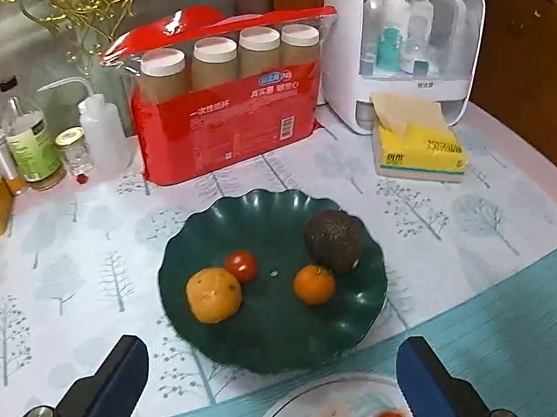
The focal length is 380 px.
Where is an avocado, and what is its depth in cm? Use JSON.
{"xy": [335, 240], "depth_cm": 38.0}
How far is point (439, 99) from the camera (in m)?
0.55
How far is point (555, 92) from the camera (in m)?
1.41
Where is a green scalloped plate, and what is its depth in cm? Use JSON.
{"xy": [271, 348], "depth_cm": 34.8}
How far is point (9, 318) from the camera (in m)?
0.38
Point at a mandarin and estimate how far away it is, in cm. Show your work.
Pixel: (315, 284)
Opposite edges: (299, 270), (328, 299)
Apparent size = √((328 − 299)² + (299 − 270)²) = 41 px
True size ≈ 4.1 cm
Distance from the camera = focal length × true size ÷ apparent size = 380 × 4.1 ÷ 41 = 38.0 cm
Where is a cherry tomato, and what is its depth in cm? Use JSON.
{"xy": [240, 264], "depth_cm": 38.9}
